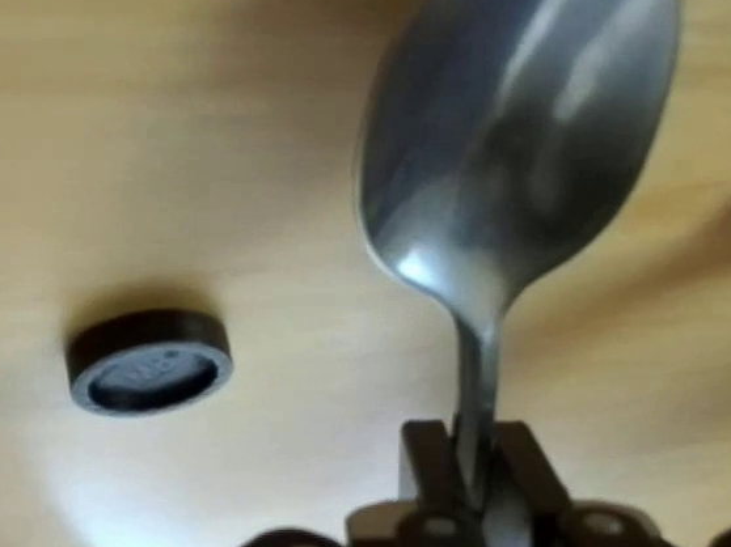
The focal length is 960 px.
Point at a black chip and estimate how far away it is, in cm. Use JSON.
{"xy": [151, 363], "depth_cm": 18.5}
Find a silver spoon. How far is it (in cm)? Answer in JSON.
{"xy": [529, 62], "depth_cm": 11.3}
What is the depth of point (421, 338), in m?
0.218
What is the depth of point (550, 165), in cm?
12.3
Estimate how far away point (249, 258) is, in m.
0.170
